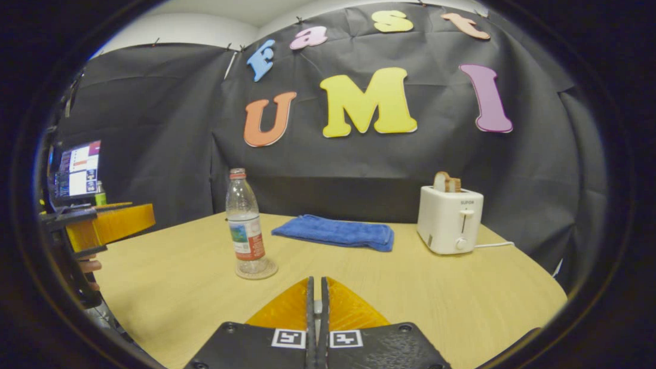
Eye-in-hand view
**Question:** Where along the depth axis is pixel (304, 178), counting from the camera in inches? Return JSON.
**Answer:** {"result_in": 30.4}

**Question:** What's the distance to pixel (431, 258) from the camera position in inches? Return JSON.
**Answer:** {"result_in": 14.6}

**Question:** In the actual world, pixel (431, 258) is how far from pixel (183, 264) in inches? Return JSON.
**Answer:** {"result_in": 22.8}

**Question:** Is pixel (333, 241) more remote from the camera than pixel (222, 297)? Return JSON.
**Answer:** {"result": true}

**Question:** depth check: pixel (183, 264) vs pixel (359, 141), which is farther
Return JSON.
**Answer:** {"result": "pixel (359, 141)"}

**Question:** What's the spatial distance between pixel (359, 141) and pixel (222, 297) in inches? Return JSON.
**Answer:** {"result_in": 26.1}

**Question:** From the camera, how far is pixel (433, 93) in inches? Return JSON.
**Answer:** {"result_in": 20.6}

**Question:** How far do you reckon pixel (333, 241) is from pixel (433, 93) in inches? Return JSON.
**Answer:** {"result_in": 25.4}

